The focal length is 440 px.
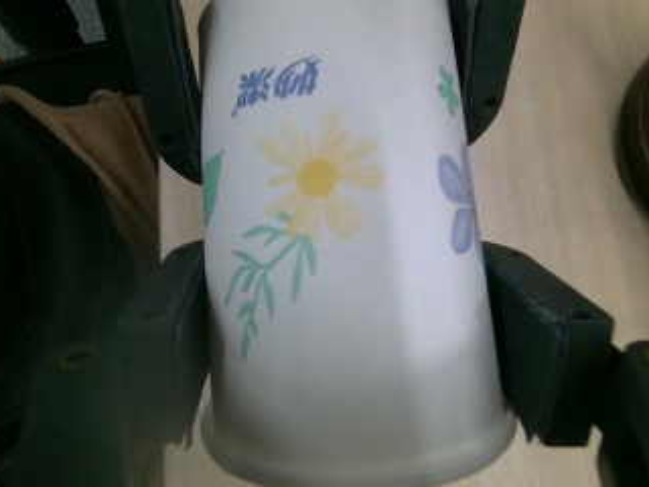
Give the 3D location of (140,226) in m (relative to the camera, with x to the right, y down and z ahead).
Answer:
(-0.109, -0.010, 0.255)

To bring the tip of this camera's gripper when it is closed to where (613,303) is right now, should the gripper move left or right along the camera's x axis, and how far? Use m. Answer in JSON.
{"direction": "right", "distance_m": 0.098}

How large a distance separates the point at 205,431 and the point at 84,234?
20.4 cm

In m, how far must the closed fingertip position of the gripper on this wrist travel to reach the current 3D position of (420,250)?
0.053

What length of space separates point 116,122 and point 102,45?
0.395 feet

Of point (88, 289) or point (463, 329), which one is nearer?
point (463, 329)

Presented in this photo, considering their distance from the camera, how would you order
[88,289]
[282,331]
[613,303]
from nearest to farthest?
[282,331]
[613,303]
[88,289]

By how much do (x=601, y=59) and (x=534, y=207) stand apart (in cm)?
6.9

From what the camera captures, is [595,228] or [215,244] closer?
[215,244]

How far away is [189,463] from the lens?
0.496 feet

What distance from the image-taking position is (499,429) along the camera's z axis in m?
0.066

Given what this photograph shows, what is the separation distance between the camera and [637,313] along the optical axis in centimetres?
15.9

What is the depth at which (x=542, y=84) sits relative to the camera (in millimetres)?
178

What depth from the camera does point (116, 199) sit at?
0.255 meters

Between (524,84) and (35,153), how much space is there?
252 mm

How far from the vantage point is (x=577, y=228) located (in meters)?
0.166

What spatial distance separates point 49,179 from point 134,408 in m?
0.227

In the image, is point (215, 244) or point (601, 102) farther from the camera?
point (601, 102)

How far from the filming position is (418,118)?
0.064 metres

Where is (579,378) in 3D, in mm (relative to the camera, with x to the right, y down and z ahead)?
(35, 19, 62)

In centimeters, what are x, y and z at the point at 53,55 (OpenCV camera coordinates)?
(-22.0, -15.2, 34.4)

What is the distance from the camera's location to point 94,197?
24.6 cm

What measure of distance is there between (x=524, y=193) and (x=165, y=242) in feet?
0.452

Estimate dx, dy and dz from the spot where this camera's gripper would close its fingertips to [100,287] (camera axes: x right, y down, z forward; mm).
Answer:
(-124, 17, 118)

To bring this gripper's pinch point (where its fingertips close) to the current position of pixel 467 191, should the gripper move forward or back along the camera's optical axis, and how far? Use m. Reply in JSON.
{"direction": "back", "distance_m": 0.043}

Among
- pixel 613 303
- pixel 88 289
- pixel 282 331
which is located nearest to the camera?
pixel 282 331

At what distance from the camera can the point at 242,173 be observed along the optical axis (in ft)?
0.213
